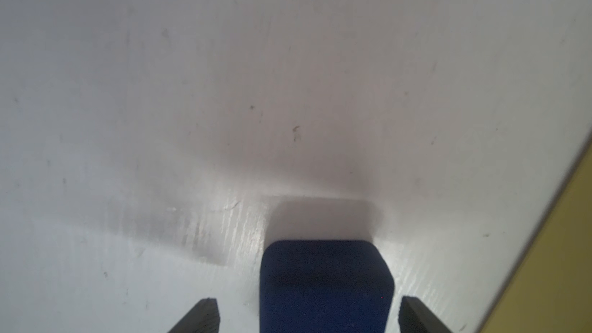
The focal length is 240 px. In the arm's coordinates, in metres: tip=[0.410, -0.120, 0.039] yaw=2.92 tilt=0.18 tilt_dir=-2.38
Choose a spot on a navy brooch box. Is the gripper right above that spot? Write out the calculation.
Navy brooch box: pixel (323, 295)
Going straight down, the gripper lands at: (298, 304)
Error right in the image ≈ 0.009 m
Error up in the image ≈ 0.011 m
Image right, in the arm's axes = (cos(yaw), sin(yaw)) = (cos(2.92), sin(2.92)) = (-0.976, 0.220)
Image up, in the arm's axes = (-sin(yaw), cos(yaw)) = (-0.220, -0.976)
Move = error right × image right + error up × image up = 0.009 × (-0.976, 0.220) + 0.011 × (-0.220, -0.976) = (-0.011, -0.009) m
Target = tip + move = (0.410, -0.120) + (-0.011, -0.009) = (0.399, -0.129) m
Length of the move = √((-0.011)² + (-0.009)²) = 0.014 m
Lined up (within 0.02 m)? 0.014 < 0.02, so yes
